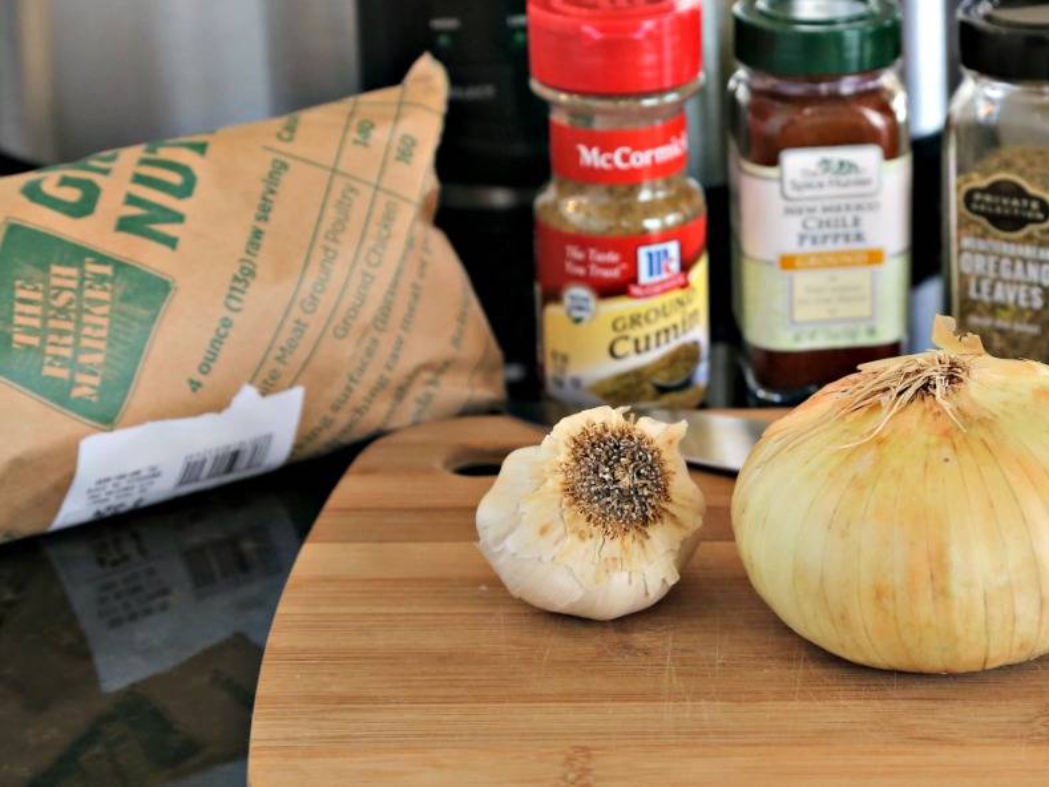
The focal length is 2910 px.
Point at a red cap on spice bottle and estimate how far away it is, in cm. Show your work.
Position in the image: (614, 36)
Endpoints: (527, 33), (702, 37)
Size in the image = √((702 − 527)² + (37 − 33)²) = 175 px
True size ≈ 4.3 cm
Depth = focal length × true size ÷ size in the image = 2910 × 4.3 ÷ 175 = 71.5 cm
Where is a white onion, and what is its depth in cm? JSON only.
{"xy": [948, 509], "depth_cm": 63.0}
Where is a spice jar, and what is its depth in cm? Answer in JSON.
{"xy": [620, 193], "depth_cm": 74.1}
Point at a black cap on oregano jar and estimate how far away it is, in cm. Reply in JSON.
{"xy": [1040, 36], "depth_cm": 72.5}
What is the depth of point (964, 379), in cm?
65.6
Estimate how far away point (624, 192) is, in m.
0.74
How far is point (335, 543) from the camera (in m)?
0.70
